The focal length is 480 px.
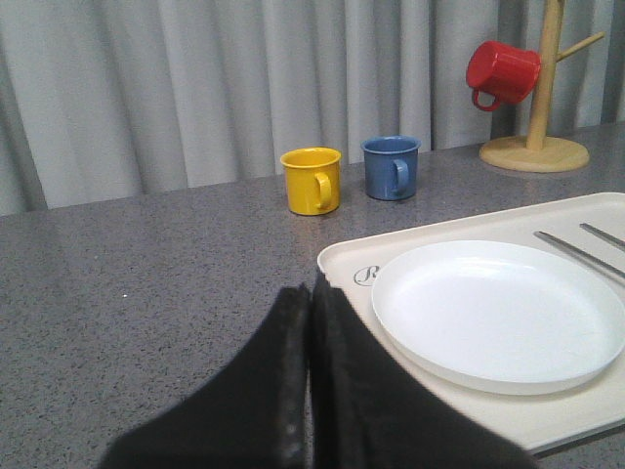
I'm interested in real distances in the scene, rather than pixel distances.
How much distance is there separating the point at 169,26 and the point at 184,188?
236mm

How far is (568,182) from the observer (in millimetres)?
649

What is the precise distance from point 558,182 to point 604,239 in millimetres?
176

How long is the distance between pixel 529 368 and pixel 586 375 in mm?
35

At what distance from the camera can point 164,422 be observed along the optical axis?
0.062m

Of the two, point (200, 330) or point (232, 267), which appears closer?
point (200, 330)

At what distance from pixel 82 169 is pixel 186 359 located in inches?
17.09

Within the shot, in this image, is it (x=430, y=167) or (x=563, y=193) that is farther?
(x=430, y=167)

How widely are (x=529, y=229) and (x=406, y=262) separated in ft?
0.557

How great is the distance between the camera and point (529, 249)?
1.464 feet

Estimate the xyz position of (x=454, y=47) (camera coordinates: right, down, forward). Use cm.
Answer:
(22.8, -26.6, 77.7)

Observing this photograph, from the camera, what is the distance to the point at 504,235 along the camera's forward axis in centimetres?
51.9

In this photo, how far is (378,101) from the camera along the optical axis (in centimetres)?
77.3

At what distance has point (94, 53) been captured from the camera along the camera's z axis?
0.639 meters

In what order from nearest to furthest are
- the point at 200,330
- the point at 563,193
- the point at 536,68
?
the point at 200,330 < the point at 563,193 < the point at 536,68

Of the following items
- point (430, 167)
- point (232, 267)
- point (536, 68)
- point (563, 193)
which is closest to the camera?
point (232, 267)

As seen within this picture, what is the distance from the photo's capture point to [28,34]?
613 mm

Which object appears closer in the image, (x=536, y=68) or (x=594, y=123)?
(x=536, y=68)

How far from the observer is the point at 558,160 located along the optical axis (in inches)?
27.46

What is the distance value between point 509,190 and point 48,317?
556 mm

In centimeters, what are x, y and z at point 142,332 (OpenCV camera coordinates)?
(-14.6, 10.2, 41.0)

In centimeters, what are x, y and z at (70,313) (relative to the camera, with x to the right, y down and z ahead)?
(-22.5, 9.3, 44.7)

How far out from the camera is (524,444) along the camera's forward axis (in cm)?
28.2
